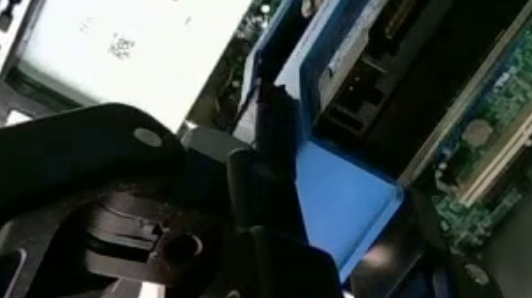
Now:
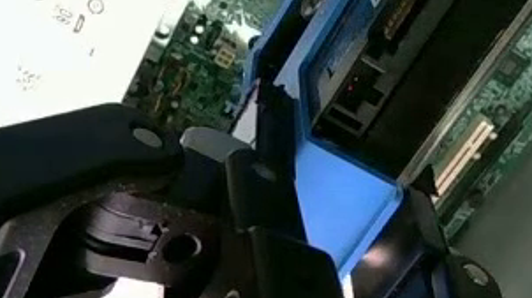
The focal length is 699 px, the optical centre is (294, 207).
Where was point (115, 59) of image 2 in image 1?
[210, 30]
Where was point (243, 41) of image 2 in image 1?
hidden
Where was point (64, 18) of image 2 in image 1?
out of view
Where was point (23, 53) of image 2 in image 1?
[120, 19]
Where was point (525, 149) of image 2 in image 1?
out of view
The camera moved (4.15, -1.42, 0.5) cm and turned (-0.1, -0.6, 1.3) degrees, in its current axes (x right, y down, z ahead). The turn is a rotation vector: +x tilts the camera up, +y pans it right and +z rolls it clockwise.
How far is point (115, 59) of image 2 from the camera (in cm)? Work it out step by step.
Same point in image 1: (210, 30)
Lens distortion: small
Corrected for the turn = (210, 30) rotated by (0.1, 0.6, -1.3) degrees = (213, 31)
Parallax in x = 213 - 115 = 98 px
Pixels from centre = 213 - 294 = -81 px
Depth = (focal length * move right - pixels from centre * move ahead) / parallax = (699 * 4.15 - (-81) * 0.5) / 98 = (2900.85 - (-40.5)) / 98 = 2941.35 / 98 = 30.0 cm
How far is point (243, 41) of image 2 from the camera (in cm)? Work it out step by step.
Same point in image 1: hidden, so can't triangulate
Estimated depth: about 43.6 cm
